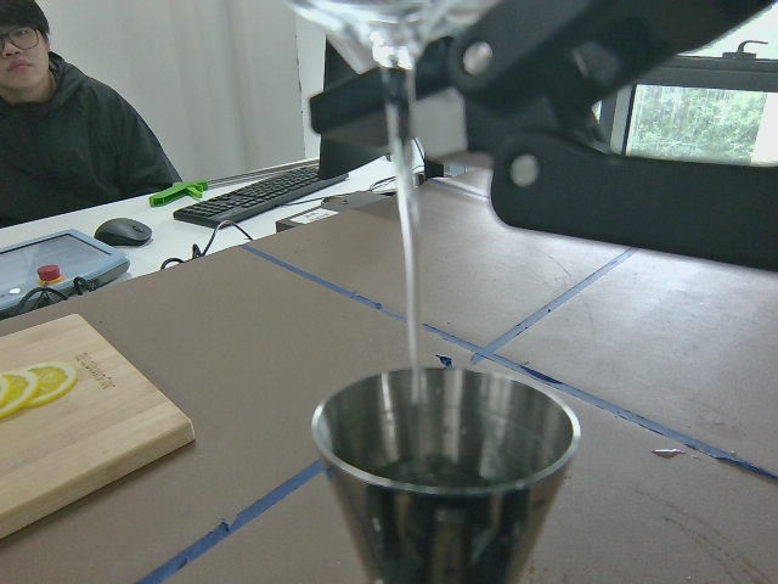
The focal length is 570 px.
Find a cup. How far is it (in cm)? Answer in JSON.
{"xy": [446, 467], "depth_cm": 15.8}
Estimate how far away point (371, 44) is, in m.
0.100
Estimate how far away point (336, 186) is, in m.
1.387
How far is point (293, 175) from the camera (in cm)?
141.4
